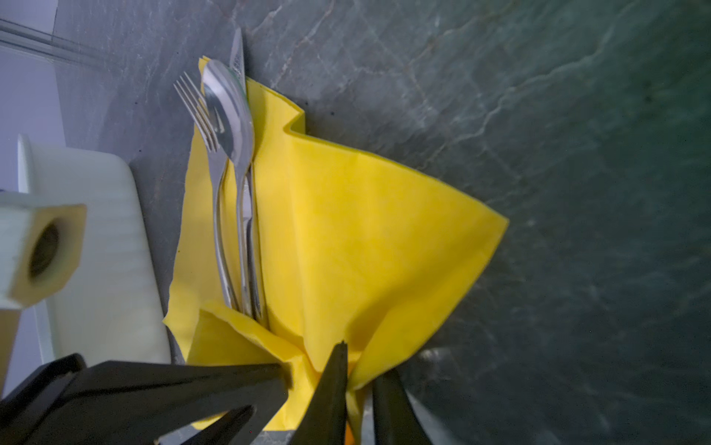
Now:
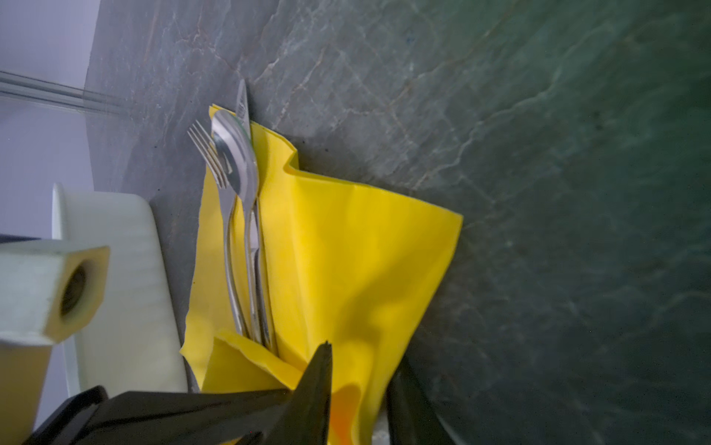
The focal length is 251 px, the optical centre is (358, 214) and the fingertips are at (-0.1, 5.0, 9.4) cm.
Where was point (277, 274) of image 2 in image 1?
[271, 245]
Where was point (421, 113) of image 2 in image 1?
[444, 75]
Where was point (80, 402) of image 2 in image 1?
[55, 370]
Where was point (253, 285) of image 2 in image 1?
[244, 256]
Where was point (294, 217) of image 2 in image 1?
[294, 184]
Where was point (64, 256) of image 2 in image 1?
[33, 211]
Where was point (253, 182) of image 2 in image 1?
[248, 145]
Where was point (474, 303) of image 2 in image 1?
[486, 283]
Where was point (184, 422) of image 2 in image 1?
[170, 395]
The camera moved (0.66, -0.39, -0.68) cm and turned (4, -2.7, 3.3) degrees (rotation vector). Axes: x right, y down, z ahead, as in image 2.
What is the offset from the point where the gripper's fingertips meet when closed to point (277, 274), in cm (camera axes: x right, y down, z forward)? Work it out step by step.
In image 1: (271, 245)
Lens distortion: small
With the camera's turn undone = (271, 245) rotated by (-4, 2.7, -3.3) degrees = (286, 267)
Disparity in x = 286 − 277 = 9 px, too small to triangulate
Depth by eye ≈ 13.5 cm
Right of the camera ≈ -4.4 cm
Down from the camera ≈ 3.0 cm
From the fingertips = (right, down, depth) − fingertips = (-4.4, 3.0, 13.5) − (-0.1, 5.0, 9.4) = (-4.3, -2.0, 4.1) cm
Between the fingers? no
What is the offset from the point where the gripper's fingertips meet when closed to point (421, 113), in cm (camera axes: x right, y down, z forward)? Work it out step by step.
In image 1: (444, 75)
Lens distortion: small
With the camera's turn undone = (444, 75) rotated by (-4, 2.7, -3.3) degrees = (447, 90)
Disparity in x = 447 − 421 = 26 px
Pixels from centre = 447 − 358 = 89 px
Depth = (focal length × move right − pixels from centre × move ahead) / disparity = (251 × 0.66 − 89 × (-0.68)) / 26 = (165.66 − (-60.52)) / 26 = 226.18 / 26 = 8.7 cm
Right of the camera ≈ 2.2 cm
Down from the camera ≈ -3.3 cm
From the fingertips = (right, down, depth) − fingertips = (2.2, -3.3, 8.7) − (-0.1, 5.0, 9.4) = (2.3, -8.3, -0.7) cm
Between the fingers? no
